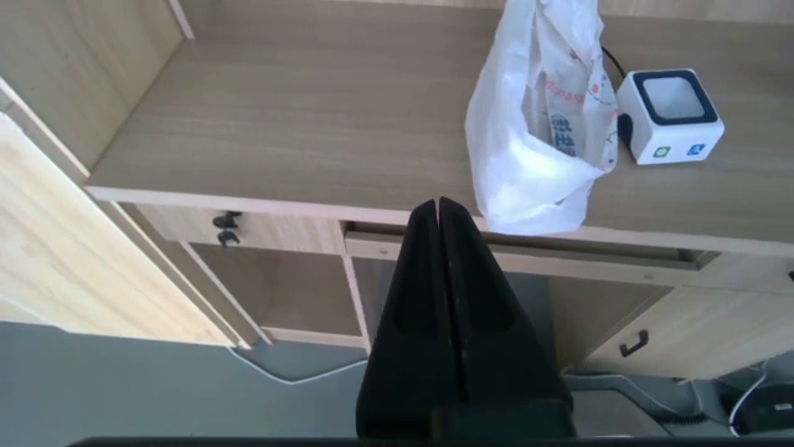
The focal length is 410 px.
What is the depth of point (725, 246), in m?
0.48
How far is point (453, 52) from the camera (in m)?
0.67
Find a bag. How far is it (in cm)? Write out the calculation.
Location: (541, 116)
Endpoints: (467, 117), (615, 117)
Size in the image = 615 − 467 = 148 px
Real size ≈ 18.9 cm
Distance from the camera = focal length × real size ÷ size in the image = 410 × 18.9 ÷ 148 = 52.4 cm
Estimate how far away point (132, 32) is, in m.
0.56
